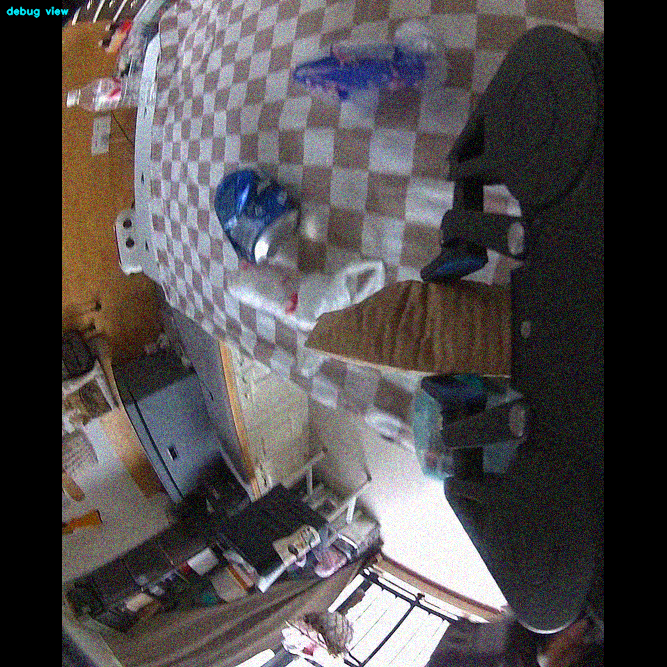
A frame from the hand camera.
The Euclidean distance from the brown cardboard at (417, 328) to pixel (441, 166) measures 5.6 inches.
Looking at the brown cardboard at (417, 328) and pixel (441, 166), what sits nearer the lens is the brown cardboard at (417, 328).
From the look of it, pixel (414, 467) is 52.8 inches from the camera.
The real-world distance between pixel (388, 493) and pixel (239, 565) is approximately 42.7 inches.
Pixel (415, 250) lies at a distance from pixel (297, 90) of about 8.0 inches.
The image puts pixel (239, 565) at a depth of 56.1 inches.
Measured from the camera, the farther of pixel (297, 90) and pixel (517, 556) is pixel (297, 90).
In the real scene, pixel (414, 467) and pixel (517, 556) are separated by 57.4 inches, point to point.
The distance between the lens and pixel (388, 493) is 60.5 inches.
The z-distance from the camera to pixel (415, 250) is 9.1 inches.
